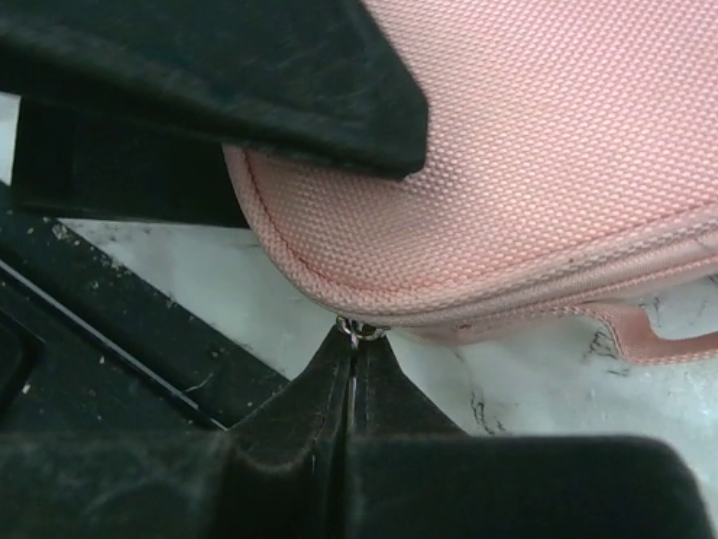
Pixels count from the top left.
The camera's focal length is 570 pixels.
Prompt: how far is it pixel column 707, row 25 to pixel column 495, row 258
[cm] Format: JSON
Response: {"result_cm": 5.7}

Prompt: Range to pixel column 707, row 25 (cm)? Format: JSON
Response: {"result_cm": 9.8}

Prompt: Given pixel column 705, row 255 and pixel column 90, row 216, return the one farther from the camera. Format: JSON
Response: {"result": "pixel column 90, row 216"}

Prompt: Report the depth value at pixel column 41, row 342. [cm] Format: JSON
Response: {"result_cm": 23.5}

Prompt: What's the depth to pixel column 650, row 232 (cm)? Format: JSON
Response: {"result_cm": 9.3}

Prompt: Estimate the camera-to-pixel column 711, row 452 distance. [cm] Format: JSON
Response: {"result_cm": 17.7}

